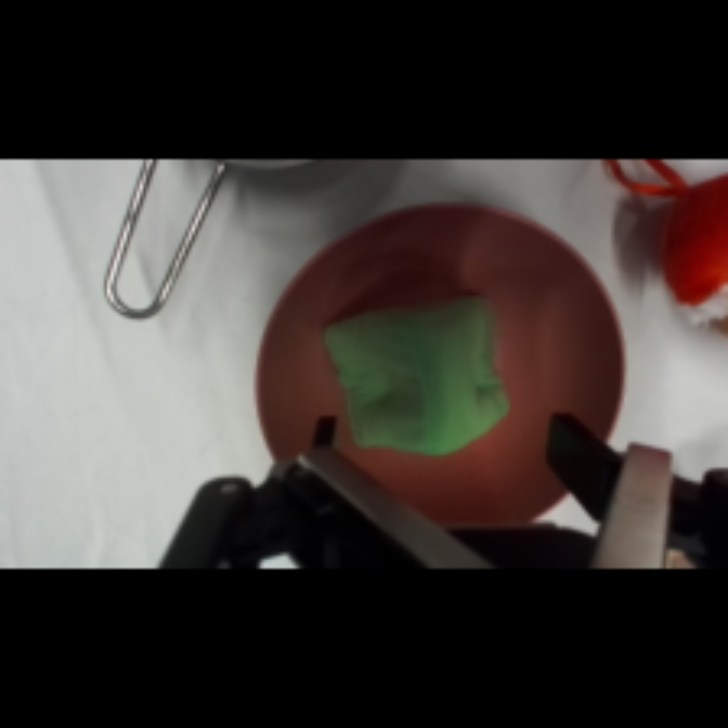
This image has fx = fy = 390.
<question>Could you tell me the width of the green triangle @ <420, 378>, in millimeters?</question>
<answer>83 millimeters</answer>
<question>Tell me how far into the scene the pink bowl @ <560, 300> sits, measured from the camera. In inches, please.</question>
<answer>8 inches</answer>
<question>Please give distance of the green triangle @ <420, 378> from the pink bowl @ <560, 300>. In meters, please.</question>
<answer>0.08 meters</answer>
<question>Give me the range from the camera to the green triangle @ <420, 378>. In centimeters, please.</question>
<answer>21 centimeters</answer>
